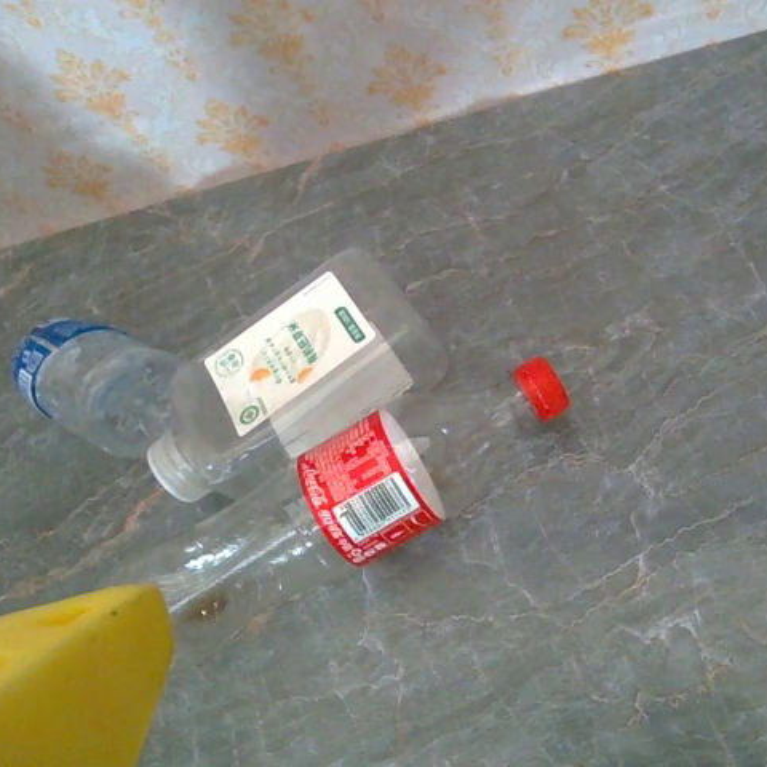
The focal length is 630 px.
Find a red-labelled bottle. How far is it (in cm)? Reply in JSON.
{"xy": [361, 488], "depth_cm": 27.4}
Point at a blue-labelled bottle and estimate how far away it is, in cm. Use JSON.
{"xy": [80, 376], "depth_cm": 34.0}
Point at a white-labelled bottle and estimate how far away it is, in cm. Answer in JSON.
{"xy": [298, 376], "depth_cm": 32.4}
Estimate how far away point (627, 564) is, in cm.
28.6
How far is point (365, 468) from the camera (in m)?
0.275
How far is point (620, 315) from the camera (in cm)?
34.9
